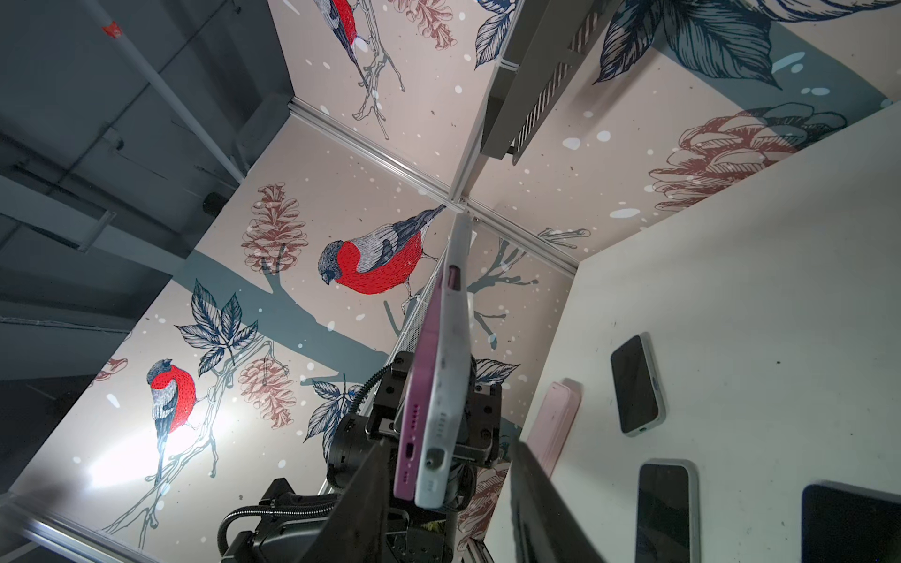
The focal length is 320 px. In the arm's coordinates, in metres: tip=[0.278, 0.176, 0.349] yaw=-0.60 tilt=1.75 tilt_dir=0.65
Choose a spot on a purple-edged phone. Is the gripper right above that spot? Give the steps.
Purple-edged phone: at (427, 346)
Going straight down, the gripper lands at: (449, 458)
Error right in the image ≈ 0.022 m, ignoring height (the point only appears left of the landing spot because of the viewpoint)
Error up in the image ≈ 0.010 m
Image right, in the arm's axes = (cos(yaw), sin(yaw)) = (cos(-0.60), sin(-0.60)) = (0.825, -0.565)
Image up, in the arm's axes = (-sin(yaw), cos(yaw)) = (0.565, 0.825)
Move = error right * image right + error up * image up = 0.022 * (0.825, -0.565) + 0.010 * (0.565, 0.825) = (0.024, -0.004) m
New position = tip + move = (0.278, 0.176) + (0.024, -0.004) = (0.302, 0.172) m
Length of the move = sqrt(0.024^2 + (-0.004)^2) = 0.024 m
Lined up (within 0.02 m)? 0.024 >= 0.02, so no
